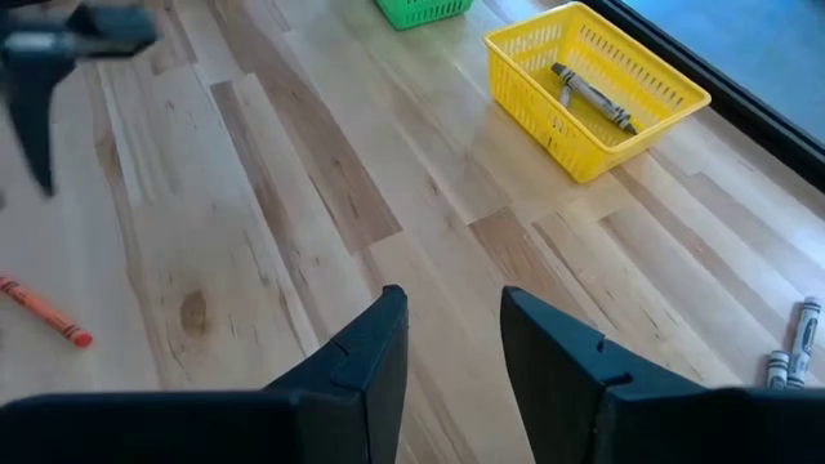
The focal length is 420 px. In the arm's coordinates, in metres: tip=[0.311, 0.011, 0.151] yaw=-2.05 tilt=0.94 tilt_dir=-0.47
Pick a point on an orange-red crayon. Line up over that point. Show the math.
Orange-red crayon: at (30, 300)
Going straight down, the gripper lands at: (443, 415)
Error right in the picture: about -0.270 m
Error up in the picture: about 0.066 m
Picture right, in the arm's axes = (cos(yaw), sin(yaw)) = (cos(-2.05), sin(-2.05)) = (-0.461, -0.887)
Picture up, in the arm's axes = (-sin(yaw), cos(yaw)) = (0.887, -0.461)
Move = error right * picture right + error up * picture up = -0.270 * (-0.461, -0.887) + 0.066 * (0.887, -0.461) = (0.183, 0.209) m
New position = tip + move = (0.311, 0.011) + (0.183, 0.209) = (0.494, 0.220) m
Length of the move = sqrt(0.183^2 + 0.209^2) = 0.278 m
Lined up already (within 0.02 m)? 0.278 >= 0.02, so no
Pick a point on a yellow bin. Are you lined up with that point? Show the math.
Yellow bin: at (571, 38)
Going straight down, the gripper lands at: (443, 415)
Error right in the picture: about 0.129 m
Error up in the picture: about 0.325 m
Picture right, in the arm's axes = (cos(yaw), sin(yaw)) = (cos(-2.05), sin(-2.05)) = (-0.461, -0.887)
Picture up, in the arm's axes = (-sin(yaw), cos(yaw)) = (0.887, -0.461)
Move = error right * picture right + error up * picture up = 0.129 * (-0.461, -0.887) + 0.325 * (0.887, -0.461) = (0.229, -0.264) m
New position = tip + move = (0.311, 0.011) + (0.229, -0.264) = (0.540, -0.253) m
Length of the move = sqrt(0.229^2 + (-0.264)^2) = 0.349 m
Lined up (within 0.02 m)? 0.349 >= 0.02, so no
